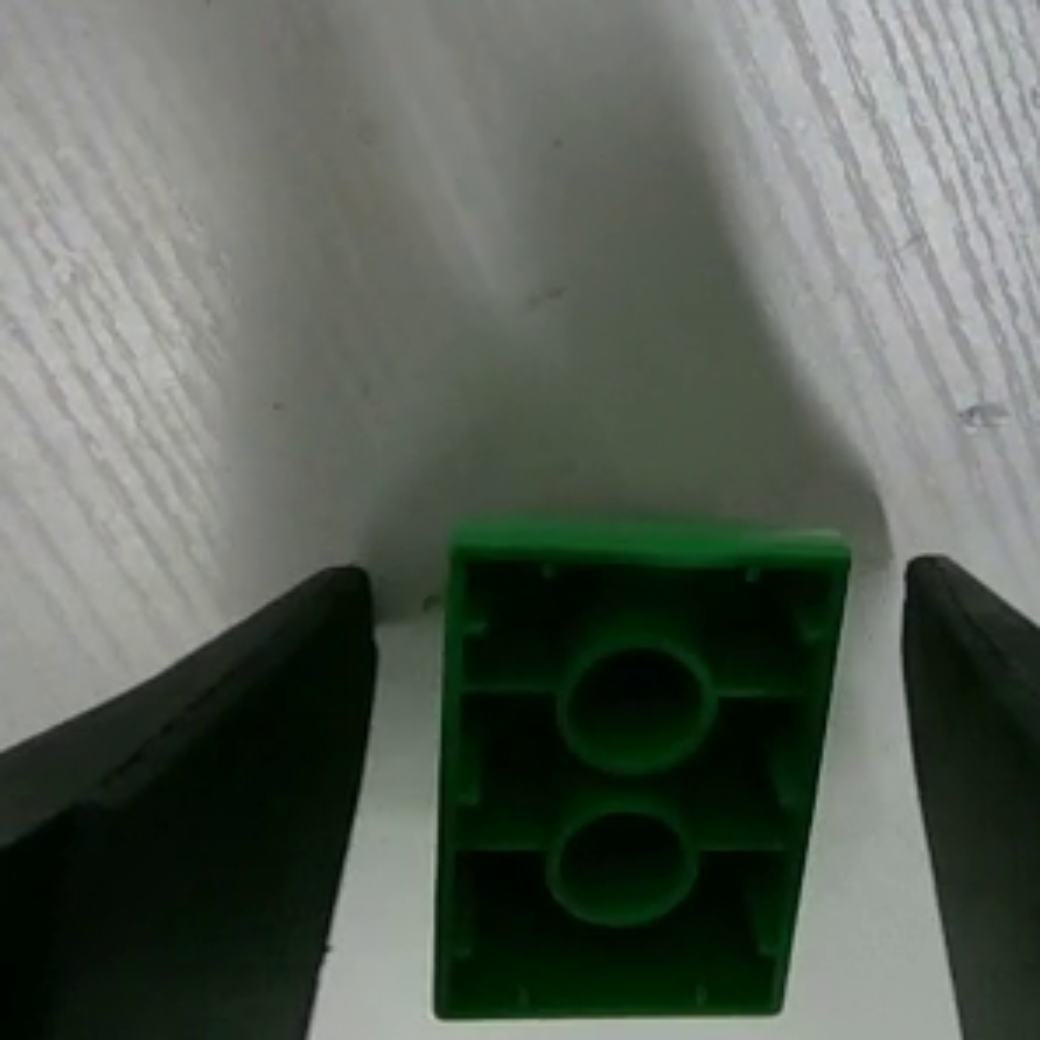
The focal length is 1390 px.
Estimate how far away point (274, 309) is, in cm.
13.9
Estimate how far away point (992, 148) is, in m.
0.142
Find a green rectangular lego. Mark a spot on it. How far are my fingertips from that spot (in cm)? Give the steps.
Where the fingertips would meet: at (638, 591), depth ≈ 14.9 cm
Green rectangular lego: at (635, 667), depth ≈ 14.0 cm
Ahead = object depth − fingertip depth = 14.0 − 14.9 = -0.9 cm
Right of the fingertips ≈ 0.0 cm
Down from the fingertips ≈ 0.6 cm
Straight-line distance = √(ahead² + right² + down²) = √((-0.9)² + 0.0² + 0.6²) = 1.1 cm
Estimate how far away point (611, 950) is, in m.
0.145
